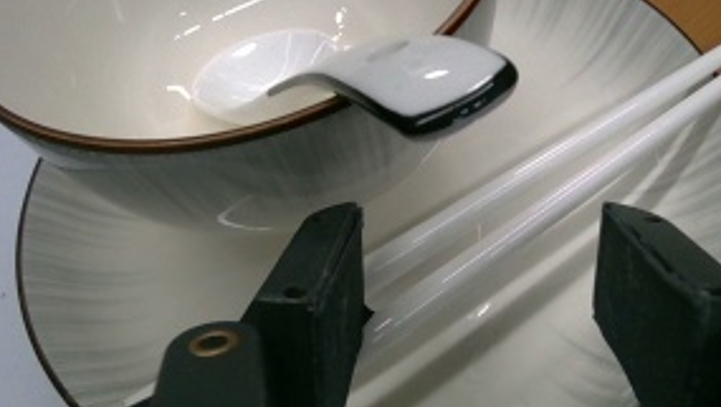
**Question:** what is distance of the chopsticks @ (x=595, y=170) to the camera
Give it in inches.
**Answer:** Depth: 5.7 in.

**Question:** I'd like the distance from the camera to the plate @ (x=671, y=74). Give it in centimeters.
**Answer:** 14.3 cm or so.

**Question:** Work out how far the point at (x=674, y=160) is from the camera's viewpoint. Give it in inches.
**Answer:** 5.4 in or so.

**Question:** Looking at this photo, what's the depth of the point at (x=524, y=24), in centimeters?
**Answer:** I'd estimate 18.0 cm.

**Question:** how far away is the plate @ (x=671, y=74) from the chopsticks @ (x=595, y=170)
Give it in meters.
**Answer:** Somewhere around 0.034 m.

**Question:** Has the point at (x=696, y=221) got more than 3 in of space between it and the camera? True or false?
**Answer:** True

